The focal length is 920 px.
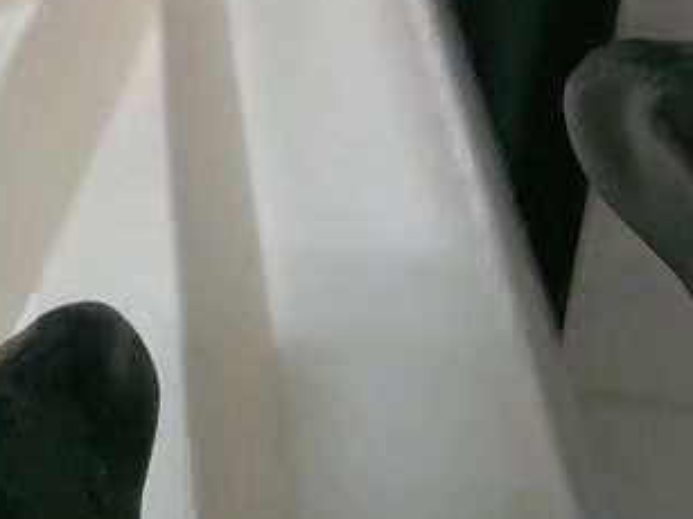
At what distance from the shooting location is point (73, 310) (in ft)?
0.348

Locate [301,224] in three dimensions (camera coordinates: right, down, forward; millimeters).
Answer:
(-7, -5, 140)

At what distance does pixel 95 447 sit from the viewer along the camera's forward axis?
0.283ft

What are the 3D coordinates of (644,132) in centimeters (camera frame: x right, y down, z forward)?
(2.6, -1.1, 8.3)

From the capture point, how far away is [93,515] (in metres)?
0.082

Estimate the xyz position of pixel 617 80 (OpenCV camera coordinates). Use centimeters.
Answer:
(2.6, -1.7, 8.9)

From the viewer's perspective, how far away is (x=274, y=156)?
15.1 centimetres

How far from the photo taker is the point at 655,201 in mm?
86

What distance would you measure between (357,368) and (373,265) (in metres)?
0.015

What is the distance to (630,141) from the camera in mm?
87

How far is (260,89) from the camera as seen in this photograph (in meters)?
0.160

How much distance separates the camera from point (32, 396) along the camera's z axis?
0.079 metres

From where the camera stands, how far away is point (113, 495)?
87mm
